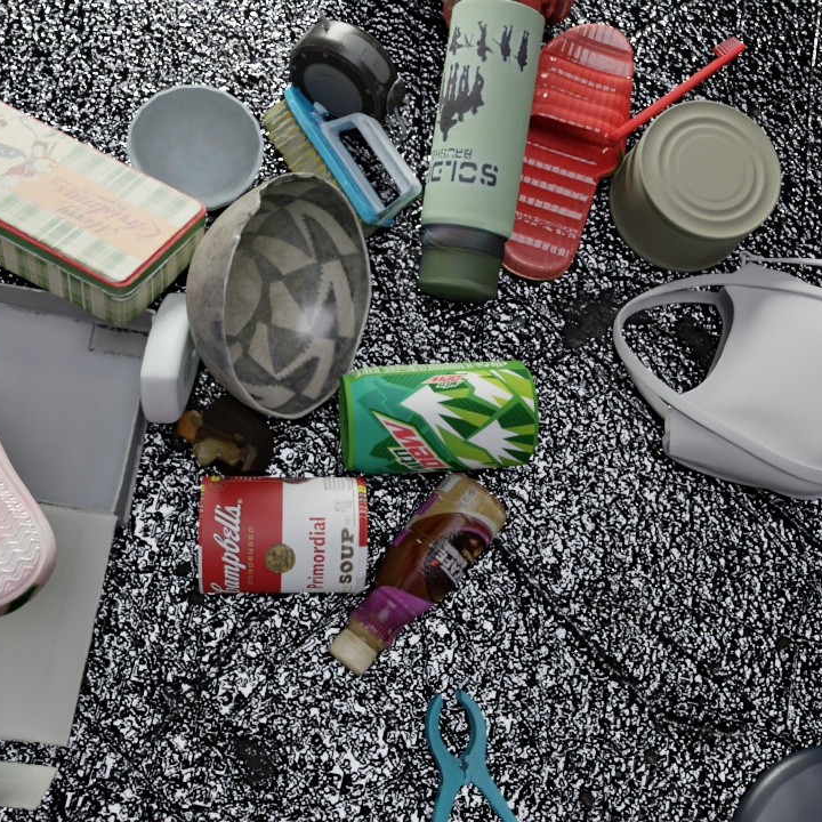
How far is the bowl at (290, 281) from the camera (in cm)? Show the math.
Opposite edges: (279, 175), (279, 418)
Physical span ≈ 18.2 cm
Span in the image = 418 - 175 = 243 px
Focal length ≈ 1050 px
Depth = focal length * physical span / span in the image = 1050 * 18.2 / 243 = 78.6 cm
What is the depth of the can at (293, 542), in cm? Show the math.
Opposite edges: (198, 534), (367, 534)
Physical span ≈ 12.4 cm
Span in the image = 367 - 198 = 169 px
Depth = focal length * physical span / span in the image = 1050 * 12.4 / 169 = 77.0 cm
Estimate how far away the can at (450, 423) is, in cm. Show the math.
Opposite edges: (340, 422), (538, 413)
Physical span ≈ 15.3 cm
Span in the image = sqrt((538 - 340)^2 + (422 - 413)^2) = 198 px
Depth = focal length * physical span / span in the image = 1050 * 15.3 / 198 = 81.1 cm
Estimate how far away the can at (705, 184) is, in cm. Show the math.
Opposite edges: (751, 119), (638, 255)
Physical span ≈ 15.1 cm
Span in the image = sqrt((751 - 638)^2 + (255 - 119)^2) = 177 px
Depth = focal length * physical span / span in the image = 1050 * 15.1 / 177 = 89.6 cm
